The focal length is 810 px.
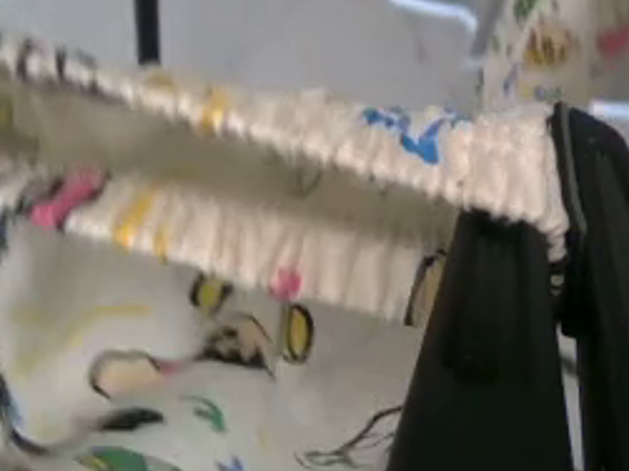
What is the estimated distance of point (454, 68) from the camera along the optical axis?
135.6cm

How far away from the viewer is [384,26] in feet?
4.563

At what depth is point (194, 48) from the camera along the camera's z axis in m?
1.304

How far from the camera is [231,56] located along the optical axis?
131.0cm

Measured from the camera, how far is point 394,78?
133.0 cm
